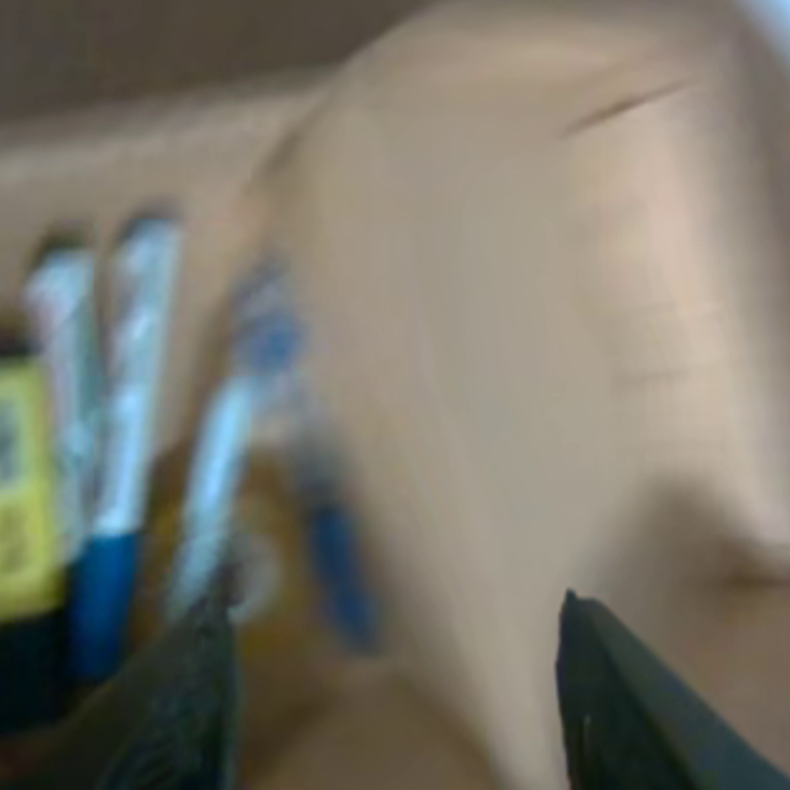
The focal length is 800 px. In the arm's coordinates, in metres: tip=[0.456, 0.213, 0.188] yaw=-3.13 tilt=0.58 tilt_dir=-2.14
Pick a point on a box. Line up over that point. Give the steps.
Box: at (493, 183)
Spot straight below the gripper: (215, 473)
Offset right in the image ≈ 0.073 m
Offset up in the image ≈ 0.091 m
Image right, in the arm's axes = (cos(yaw), sin(yaw)) = (cos(-3.13), sin(-3.13)) = (-1.000, -0.012)
Image up, in the arm's axes = (-sin(yaw), cos(yaw)) = (0.012, -1.000)
Move = offset right × image right + offset up × image up = 0.073 × (-1.000, -0.012) + 0.091 × (0.012, -1.000) = (-0.072, -0.092) m
New position = tip + move = (0.456, 0.213) + (-0.072, -0.092) = (0.384, 0.121) m
Length of the move = √((-0.072)² + (-0.092)²) = 0.117 m
Lined up before the move (within 0.02 m)? 0.117 ≥ 0.02, so no
